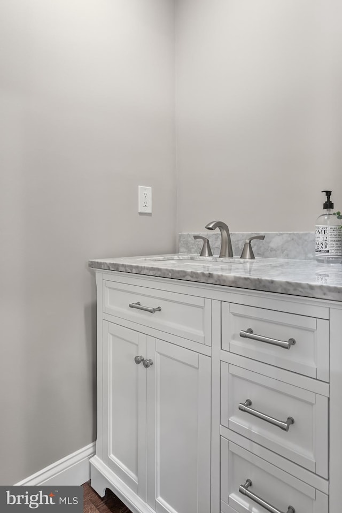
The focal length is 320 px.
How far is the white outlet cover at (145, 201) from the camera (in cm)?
145.3
